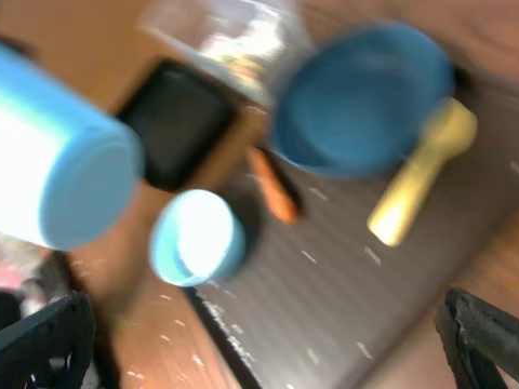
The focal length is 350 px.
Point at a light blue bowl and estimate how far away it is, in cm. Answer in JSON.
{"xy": [199, 236], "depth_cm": 46.8}
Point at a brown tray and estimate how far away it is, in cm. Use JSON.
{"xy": [329, 292], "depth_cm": 36.2}
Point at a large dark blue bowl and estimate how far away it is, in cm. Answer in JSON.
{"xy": [362, 95], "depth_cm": 43.9}
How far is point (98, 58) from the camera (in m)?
0.891
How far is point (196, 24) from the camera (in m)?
0.689
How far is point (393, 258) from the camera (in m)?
0.342
